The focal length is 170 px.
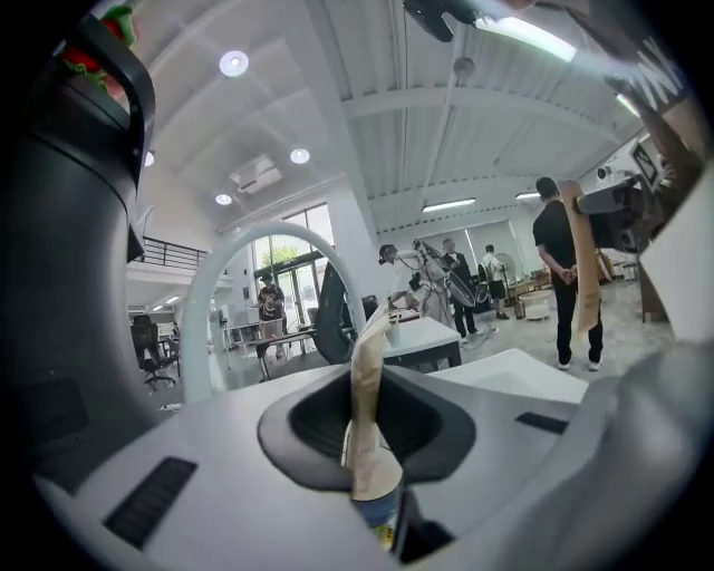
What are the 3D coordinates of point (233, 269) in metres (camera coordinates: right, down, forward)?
(-4.818, -0.557, 5.613)

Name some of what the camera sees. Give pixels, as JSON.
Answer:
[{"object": "cup", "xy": [380, 516]}]

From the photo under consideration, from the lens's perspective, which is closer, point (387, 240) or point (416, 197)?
point (416, 197)

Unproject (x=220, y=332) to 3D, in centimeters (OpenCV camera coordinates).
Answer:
(-482.3, 171.5, 477.9)

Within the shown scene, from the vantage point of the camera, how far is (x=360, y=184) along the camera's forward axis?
2.218m

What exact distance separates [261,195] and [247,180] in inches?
47.82

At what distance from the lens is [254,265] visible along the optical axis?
5.742 metres

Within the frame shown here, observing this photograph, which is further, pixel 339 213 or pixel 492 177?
pixel 339 213

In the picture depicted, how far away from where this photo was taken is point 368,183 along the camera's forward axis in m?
2.531

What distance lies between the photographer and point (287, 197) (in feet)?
16.086

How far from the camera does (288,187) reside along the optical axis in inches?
192.38

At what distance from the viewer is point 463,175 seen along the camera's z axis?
2.566 meters

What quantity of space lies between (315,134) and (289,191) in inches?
81.53

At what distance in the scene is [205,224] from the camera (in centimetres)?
475.5

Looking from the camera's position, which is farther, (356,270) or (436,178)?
(356,270)

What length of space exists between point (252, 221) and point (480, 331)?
7.576 m

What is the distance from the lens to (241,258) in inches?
220.94

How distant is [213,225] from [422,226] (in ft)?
24.849
